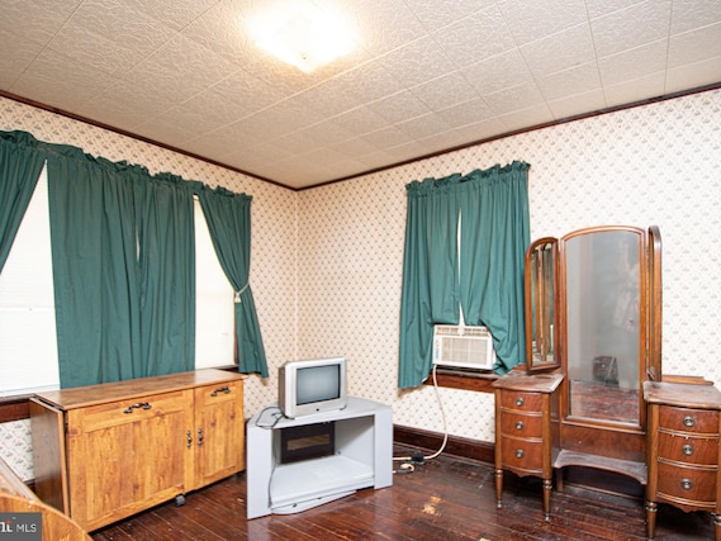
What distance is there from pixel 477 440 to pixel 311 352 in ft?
6.68

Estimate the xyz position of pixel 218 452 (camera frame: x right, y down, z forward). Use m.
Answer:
(-1.05, 1.35, 2.97)

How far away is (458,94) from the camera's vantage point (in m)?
2.66

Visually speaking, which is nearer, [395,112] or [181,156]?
[395,112]

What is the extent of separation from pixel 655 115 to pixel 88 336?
13.9ft

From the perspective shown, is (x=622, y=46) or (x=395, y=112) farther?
(x=395, y=112)

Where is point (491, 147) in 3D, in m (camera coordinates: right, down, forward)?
(1.11, -1.05, 3.43)

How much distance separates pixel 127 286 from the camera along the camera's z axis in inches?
121

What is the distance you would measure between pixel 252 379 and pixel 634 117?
3942mm

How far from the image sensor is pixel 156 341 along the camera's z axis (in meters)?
3.23

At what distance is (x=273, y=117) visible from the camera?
9.75 feet

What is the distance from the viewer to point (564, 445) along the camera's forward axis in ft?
9.19

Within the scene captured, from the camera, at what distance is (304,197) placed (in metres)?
4.76

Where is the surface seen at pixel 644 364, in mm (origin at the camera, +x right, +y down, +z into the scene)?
(1821, 600, 2579)

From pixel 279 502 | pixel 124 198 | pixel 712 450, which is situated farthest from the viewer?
pixel 124 198

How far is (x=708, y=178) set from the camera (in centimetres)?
256

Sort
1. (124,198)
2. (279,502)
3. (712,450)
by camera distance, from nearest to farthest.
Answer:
(712,450), (279,502), (124,198)

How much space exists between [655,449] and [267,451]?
2228mm

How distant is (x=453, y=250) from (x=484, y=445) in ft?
5.38

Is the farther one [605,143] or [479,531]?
[605,143]

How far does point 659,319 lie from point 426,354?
1762 mm

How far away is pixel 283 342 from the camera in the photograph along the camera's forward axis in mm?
4542

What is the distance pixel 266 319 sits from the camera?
4.37 m
